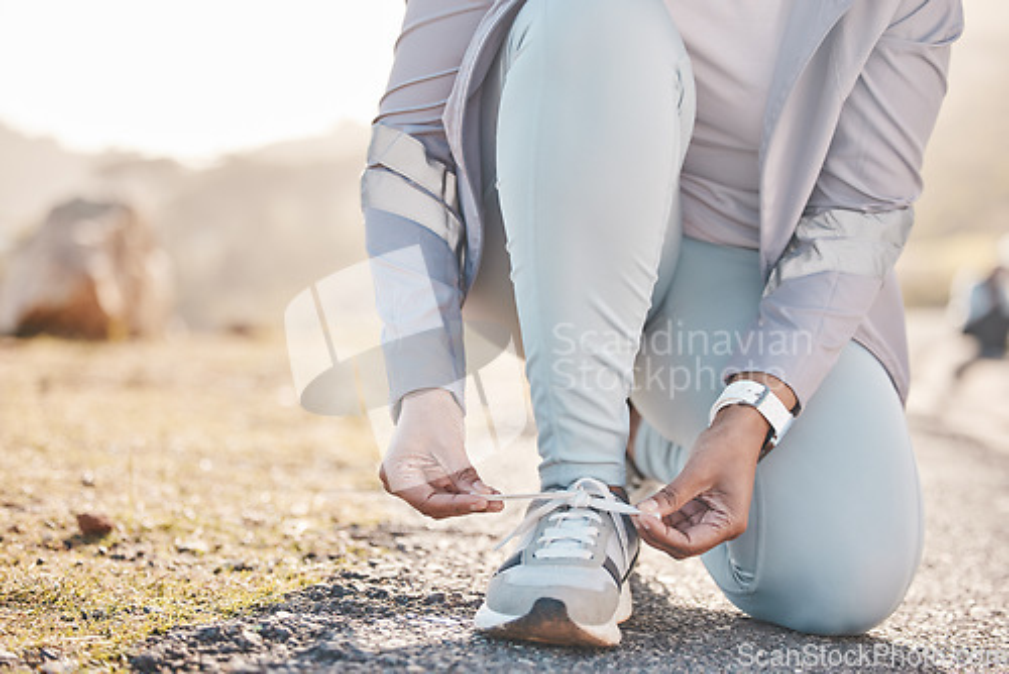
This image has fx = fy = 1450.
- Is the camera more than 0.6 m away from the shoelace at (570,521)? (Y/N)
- Y
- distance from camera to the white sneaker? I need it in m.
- 1.029 m
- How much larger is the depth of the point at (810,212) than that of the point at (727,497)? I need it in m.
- 0.165 m
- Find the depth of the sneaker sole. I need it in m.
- 1.008 m
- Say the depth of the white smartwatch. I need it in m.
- 1.116 m
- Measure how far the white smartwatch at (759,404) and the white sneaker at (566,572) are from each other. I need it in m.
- 0.210 m
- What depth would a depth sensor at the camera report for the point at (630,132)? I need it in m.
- 1.094 m
